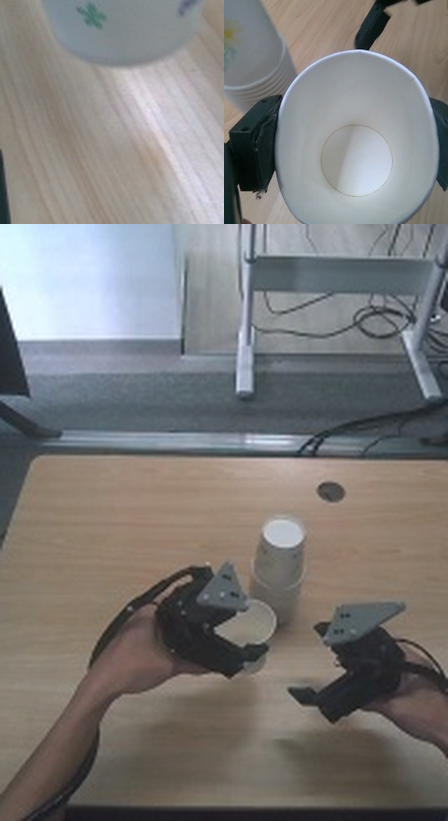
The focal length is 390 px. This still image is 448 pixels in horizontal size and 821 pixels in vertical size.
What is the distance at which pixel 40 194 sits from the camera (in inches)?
7.06

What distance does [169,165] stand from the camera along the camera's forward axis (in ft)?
0.595

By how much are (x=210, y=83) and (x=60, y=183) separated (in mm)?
94

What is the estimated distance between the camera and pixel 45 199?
7.00 inches

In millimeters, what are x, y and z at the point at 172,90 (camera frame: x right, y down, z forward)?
(32, -11, 205)

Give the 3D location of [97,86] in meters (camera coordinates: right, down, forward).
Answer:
(-0.007, -0.013, 0.210)

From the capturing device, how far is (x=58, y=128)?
0.650 ft

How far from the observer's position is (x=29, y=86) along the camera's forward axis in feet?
0.700

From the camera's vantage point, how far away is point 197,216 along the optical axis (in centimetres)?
16.7

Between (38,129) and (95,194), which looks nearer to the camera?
(95,194)

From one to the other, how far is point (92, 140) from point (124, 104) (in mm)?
26

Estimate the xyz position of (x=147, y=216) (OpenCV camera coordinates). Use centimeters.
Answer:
(1.6, 4.6, 16.9)

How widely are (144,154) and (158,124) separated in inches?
0.73

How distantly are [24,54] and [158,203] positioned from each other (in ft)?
0.374

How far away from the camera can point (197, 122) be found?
0.193 m

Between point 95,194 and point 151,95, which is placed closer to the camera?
point 95,194

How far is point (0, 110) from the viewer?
20.7 cm

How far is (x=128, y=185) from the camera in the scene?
17.8 centimetres

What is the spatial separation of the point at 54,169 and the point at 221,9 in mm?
137

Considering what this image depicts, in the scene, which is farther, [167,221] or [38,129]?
[38,129]

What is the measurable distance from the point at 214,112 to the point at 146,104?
0.115 feet
